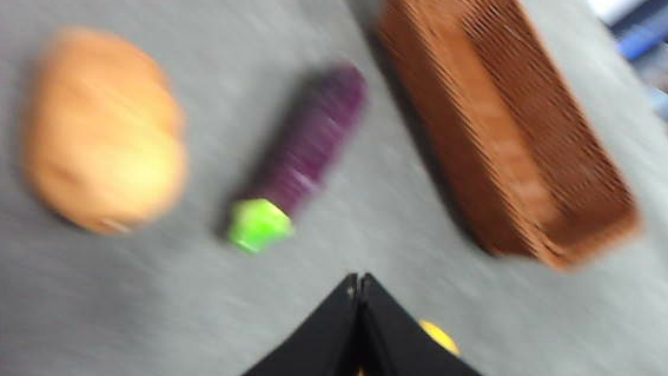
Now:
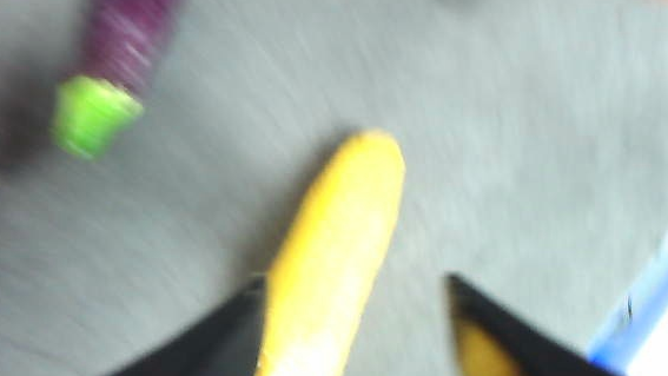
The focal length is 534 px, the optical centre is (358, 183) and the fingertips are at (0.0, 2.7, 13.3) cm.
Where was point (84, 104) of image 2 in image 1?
[259, 215]
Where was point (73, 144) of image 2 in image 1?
[243, 242]
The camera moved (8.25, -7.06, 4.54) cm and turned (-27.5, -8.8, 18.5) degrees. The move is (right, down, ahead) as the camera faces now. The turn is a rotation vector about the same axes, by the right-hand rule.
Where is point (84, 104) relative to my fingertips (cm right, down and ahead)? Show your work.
In image 1: (259, 215)
Lens distortion: small
Without the rotation = (259, 215) rotated by (27.5, 8.8, -18.5) degrees = (310, -30)
Parallax in x = 310 − 84 = 226 px
Pixels from centre = 310 − 358 = -48 px
Depth = (focal length × move right − pixels from centre × move ahead) / parallax = (534 × 8.25 − (-48) × 4.54) / 226 = (4405.5 − (-217.92)) / 226 = 4623.42 / 226 = 20.5 cm
Right of the camera = (x − centre x) × depth / focal length = (84 − 358) × 20.5 / 534 = -10.5 cm
Down from the camera = (y − centre y) × depth / focal length = (104 − 183) × 20.5 / 534 = -3.0 cm
Offset = (right, down, depth) − fingertips = (-10.5, -3.0, 20.5) − (0.0, 2.7, 13.3) = (-10.5, -5.7, 7.2) cm
Would closing now pinch that exact spot? no
